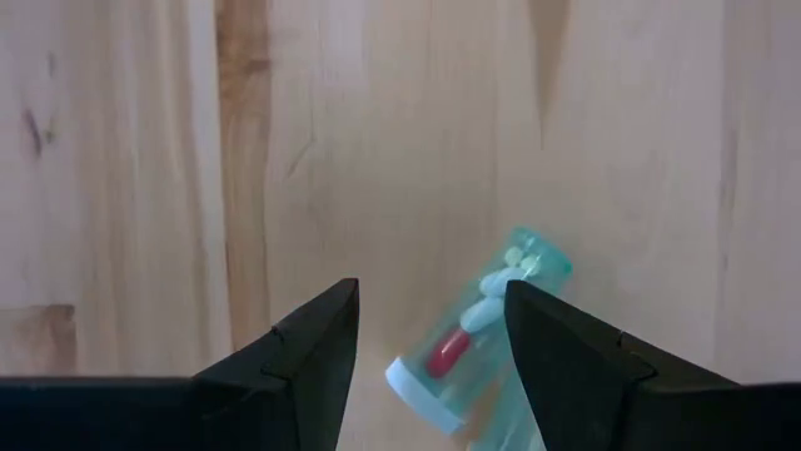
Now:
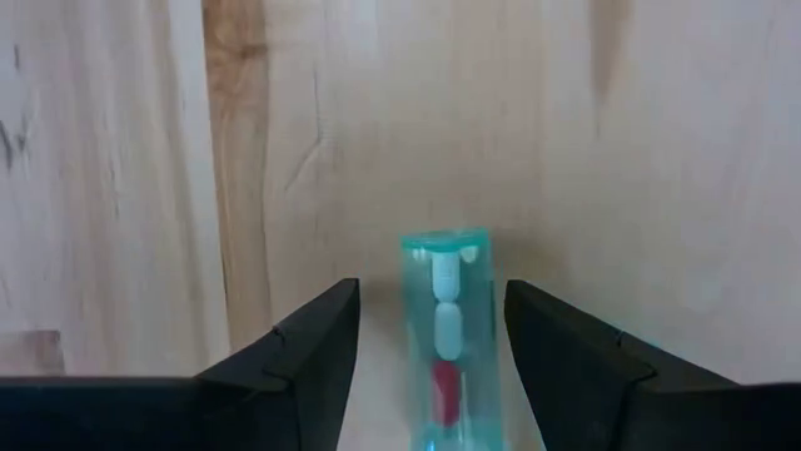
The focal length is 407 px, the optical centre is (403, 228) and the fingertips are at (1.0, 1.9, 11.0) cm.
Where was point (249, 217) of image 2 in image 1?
[251, 209]
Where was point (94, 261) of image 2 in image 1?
[110, 244]
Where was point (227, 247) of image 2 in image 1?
[230, 234]
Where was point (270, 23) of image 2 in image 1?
[273, 43]
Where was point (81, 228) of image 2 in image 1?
[101, 215]
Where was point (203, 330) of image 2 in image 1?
[206, 312]
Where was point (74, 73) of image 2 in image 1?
[101, 79]
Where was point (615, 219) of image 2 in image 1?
[555, 217]
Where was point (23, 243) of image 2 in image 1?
[46, 226]
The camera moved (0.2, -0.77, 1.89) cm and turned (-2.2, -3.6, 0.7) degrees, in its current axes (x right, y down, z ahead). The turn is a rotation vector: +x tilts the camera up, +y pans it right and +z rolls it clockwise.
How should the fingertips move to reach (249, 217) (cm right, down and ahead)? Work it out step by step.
In image 1: (251, 209)
Lens distortion: small
With the camera's turn undone = (251, 209) rotated by (2.2, 3.6, -0.7) degrees = (279, 196)
Shift in x = 279 − 249 = 30 px
Pixels from centre = 279 − 403 = -124 px
Depth = (focal length × move right − pixels from centre × move ahead) ÷ shift = (407 × 0.2 − (-124) × 1.89) ÷ 30 = (81.4 − (-234.36)) ÷ 30 = 315.76 ÷ 30 = 10.5 cm
Right of the camera = (x − centre x) × depth ÷ focal length = (249 − 403) × 10.5 ÷ 407 = -4.0 cm
Down from the camera = (y − centre y) × depth ÷ focal length = (217 − 228) × 10.5 ÷ 407 = -0.3 cm
From the fingertips = (right, down, depth) − fingertips = (-4.0, -0.3, 10.5) − (1.0, 1.9, 11.0) = (-5.0, -2.2, -0.5) cm
If I closed now, would that point be between the fingertips? no
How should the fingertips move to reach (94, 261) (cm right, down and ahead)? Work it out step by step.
In image 1: (110, 244)
Lens distortion: small
With the camera's turn undone = (110, 244) rotated by (2.2, 3.6, -0.7) degrees = (148, 231)
Shift in x = 148 − 94 = 54 px
Pixels from centre = 148 − 403 = -255 px
Depth = (focal length × move right − pixels from centre × move ahead) ÷ shift = (407 × 0.2 − (-255) × 1.89) ÷ 54 = (81.4 − (-481.95)) ÷ 54 = 563.35 ÷ 54 = 10.4 cm
Right of the camera = (x − centre x) × depth ÷ focal length = (94 − 403) × 10.4 ÷ 407 = -7.9 cm
Down from the camera = (y − centre y) × depth ÷ focal length = (261 − 228) × 10.4 ÷ 407 = 0.8 cm
From the fingertips = (right, down, depth) − fingertips = (-7.9, 0.8, 10.4) − (1.0, 1.9, 11.0) = (-8.9, -1.1, -0.6) cm
If I closed now, would that point be between the fingertips? no
